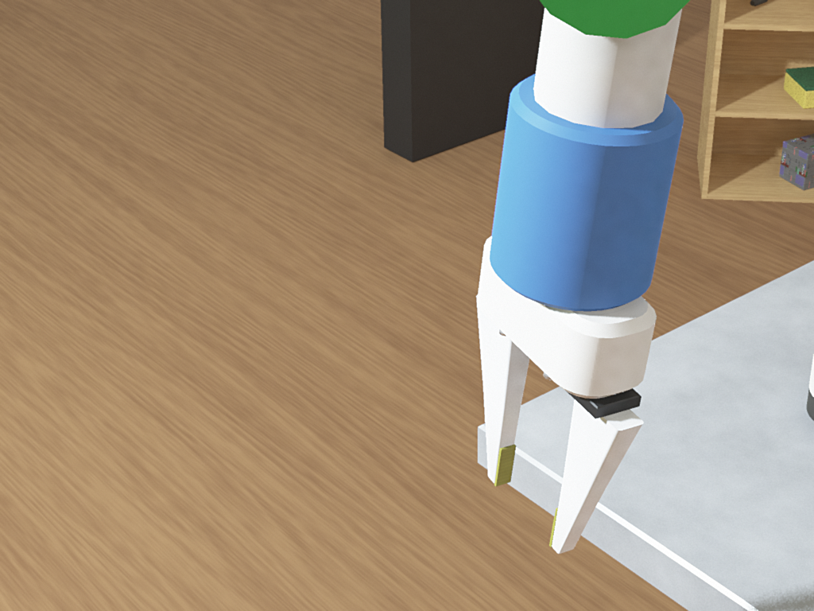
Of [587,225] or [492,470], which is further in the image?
[492,470]

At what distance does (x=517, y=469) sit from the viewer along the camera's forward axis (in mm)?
876

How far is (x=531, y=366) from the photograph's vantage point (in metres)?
2.115

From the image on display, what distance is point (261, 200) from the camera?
8.433ft

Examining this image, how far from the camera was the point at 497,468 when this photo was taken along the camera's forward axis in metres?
0.689

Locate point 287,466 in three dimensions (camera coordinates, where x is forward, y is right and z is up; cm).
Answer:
(192.4, -15.2, -20.5)

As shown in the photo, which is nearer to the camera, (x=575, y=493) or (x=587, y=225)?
(x=587, y=225)

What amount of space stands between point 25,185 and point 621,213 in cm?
220.6

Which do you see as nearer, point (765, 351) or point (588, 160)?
point (588, 160)

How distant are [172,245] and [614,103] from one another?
1943 millimetres

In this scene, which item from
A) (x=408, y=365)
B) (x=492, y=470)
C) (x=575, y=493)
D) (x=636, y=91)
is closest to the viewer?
(x=636, y=91)

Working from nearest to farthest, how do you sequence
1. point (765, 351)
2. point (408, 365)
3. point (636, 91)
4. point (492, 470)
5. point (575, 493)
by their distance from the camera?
point (636, 91) < point (575, 493) < point (492, 470) < point (765, 351) < point (408, 365)

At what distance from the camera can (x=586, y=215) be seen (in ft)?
1.840

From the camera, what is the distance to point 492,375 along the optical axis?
673mm

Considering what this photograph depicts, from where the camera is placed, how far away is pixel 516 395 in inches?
26.39

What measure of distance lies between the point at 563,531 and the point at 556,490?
0.204m

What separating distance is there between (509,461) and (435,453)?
1.261m

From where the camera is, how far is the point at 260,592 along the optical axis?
67.74 inches

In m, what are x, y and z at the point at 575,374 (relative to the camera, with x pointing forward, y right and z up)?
(0.591, 0.066, -0.027)

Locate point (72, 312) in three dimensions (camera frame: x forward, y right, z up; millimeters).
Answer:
(2260, -500, -10)

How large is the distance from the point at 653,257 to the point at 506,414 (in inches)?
4.70

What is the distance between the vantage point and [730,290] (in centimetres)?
228.6

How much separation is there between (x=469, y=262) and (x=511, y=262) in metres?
1.787
